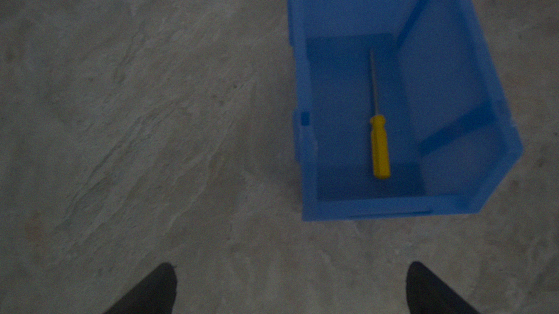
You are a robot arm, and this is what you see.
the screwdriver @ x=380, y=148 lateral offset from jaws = Right 101 millimetres
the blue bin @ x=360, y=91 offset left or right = Right 90 millimetres
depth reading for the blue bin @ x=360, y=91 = 302 millimetres
